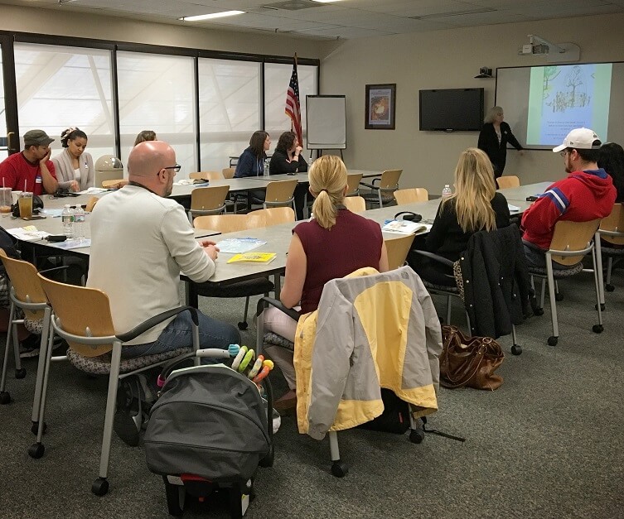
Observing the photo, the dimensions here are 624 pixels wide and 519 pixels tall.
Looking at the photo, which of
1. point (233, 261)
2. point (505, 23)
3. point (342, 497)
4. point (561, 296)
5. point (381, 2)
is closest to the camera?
point (342, 497)

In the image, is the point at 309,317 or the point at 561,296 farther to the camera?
the point at 561,296

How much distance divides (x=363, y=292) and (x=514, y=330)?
1845mm

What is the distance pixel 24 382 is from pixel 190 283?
1.29 m

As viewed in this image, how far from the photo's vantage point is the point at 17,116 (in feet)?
26.9

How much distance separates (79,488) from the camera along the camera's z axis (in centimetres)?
251

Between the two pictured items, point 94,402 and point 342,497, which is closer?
point 342,497

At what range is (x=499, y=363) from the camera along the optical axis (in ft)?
11.5

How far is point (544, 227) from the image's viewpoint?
14.0 ft

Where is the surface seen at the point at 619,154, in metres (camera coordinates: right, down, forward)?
(2.46, -0.84, 5.39)

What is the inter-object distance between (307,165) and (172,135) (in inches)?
97.8

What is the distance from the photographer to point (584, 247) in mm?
4258

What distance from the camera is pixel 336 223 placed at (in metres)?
2.78

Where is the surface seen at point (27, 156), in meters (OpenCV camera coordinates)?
(-2.20, -0.80, 5.23)

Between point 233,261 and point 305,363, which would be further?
point 233,261

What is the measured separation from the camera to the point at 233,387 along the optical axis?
224cm

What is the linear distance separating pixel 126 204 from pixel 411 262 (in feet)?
6.77

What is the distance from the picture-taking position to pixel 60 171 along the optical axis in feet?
19.1

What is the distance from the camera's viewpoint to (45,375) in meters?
2.78

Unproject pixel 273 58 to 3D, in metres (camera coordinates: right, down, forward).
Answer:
(-0.62, -3.28, 11.00)

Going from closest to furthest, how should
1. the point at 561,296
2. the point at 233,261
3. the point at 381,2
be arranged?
the point at 233,261
the point at 561,296
the point at 381,2

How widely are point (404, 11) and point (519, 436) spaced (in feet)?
22.0

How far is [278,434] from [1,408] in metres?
1.37
